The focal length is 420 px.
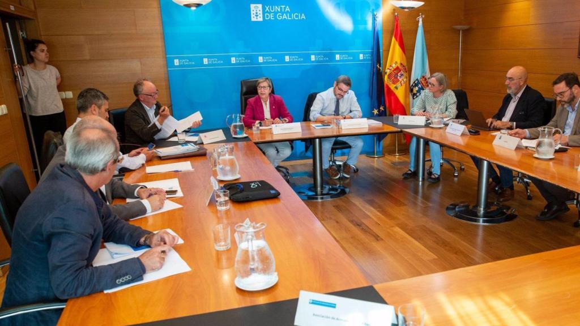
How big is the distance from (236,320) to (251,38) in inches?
190

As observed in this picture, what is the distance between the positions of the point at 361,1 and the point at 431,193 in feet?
9.41

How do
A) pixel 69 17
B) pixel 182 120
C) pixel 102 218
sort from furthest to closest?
1. pixel 69 17
2. pixel 182 120
3. pixel 102 218

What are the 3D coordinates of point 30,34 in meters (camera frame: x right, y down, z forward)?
(-2.93, -1.45, 4.80)

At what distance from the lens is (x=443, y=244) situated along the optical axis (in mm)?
3270

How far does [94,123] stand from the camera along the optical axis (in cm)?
168

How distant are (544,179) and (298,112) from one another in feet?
12.7

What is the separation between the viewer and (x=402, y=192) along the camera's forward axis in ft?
14.9

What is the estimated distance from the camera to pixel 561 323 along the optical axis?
1109 millimetres

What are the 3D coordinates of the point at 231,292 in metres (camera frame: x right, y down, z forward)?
(-0.18, 0.40, 1.31)

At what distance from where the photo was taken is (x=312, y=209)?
4.14m

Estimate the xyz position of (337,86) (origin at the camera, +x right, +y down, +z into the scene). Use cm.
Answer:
(53, -84, 466)

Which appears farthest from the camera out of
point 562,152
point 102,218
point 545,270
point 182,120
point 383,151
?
point 383,151

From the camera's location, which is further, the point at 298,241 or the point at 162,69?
the point at 162,69

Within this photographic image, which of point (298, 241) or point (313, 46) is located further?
point (313, 46)

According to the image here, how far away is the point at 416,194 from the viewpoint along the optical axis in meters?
4.46

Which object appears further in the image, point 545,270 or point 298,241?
point 298,241

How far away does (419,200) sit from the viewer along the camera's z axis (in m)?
4.28

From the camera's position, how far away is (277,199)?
7.14ft

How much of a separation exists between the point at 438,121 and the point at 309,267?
3.10m

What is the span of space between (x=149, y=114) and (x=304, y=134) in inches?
58.2

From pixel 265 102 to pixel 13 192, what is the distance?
3.12 m

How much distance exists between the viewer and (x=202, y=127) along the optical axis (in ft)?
18.6
